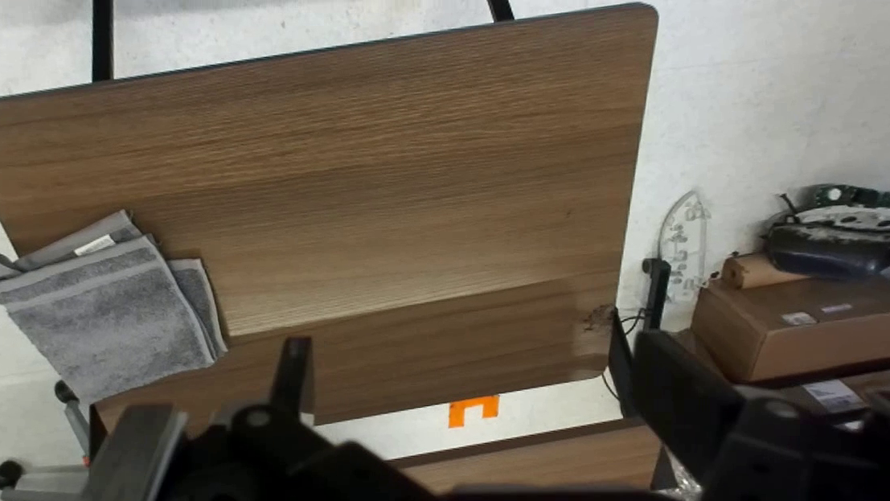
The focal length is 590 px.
- Q: distance between the towel at (110, 314) and the table at (360, 176)?
- approx. 28.0 centimeters
- Width of the towel please.
- approx. 18.3 centimeters
- From this vantage point, how far off is the table?
- approx. 55.0 centimeters
